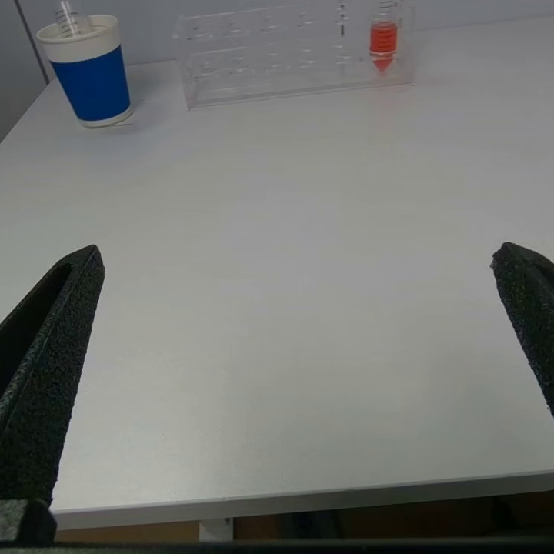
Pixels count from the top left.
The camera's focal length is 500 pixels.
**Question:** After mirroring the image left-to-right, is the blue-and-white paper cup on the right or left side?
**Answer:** right

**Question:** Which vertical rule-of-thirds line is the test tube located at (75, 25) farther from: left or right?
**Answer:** right

